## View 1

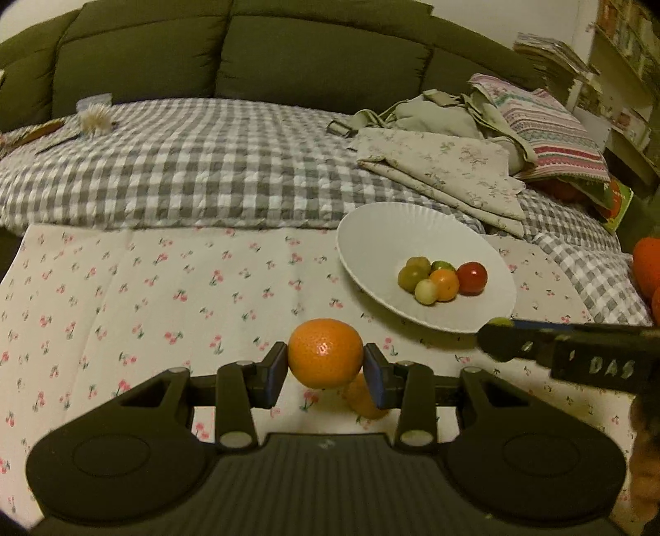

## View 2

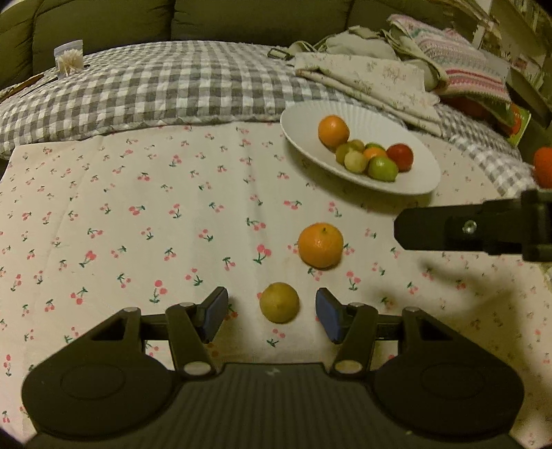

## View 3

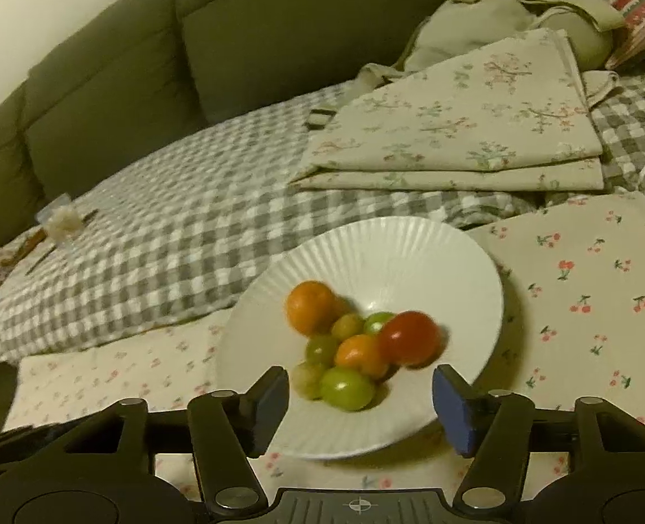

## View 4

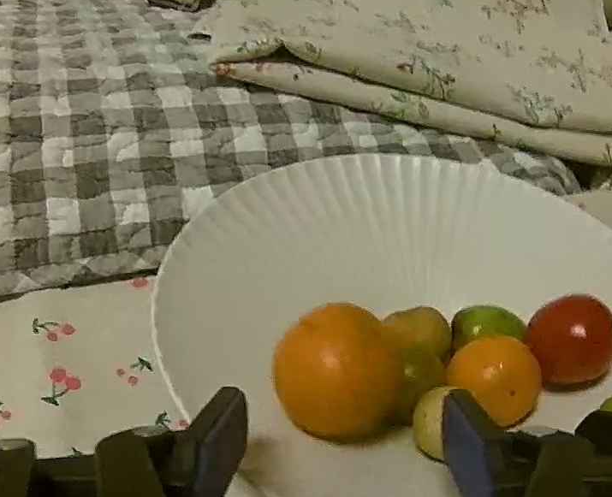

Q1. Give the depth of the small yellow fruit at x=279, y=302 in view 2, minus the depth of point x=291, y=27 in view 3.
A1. -567 millimeters

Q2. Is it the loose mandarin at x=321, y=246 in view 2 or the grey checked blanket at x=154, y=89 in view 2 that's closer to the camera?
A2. the loose mandarin

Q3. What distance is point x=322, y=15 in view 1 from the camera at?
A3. 615 millimeters

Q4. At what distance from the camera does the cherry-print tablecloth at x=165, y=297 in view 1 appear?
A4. 265 millimeters

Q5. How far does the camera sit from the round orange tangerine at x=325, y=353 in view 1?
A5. 136 millimeters

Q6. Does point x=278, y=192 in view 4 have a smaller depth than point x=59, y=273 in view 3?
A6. yes

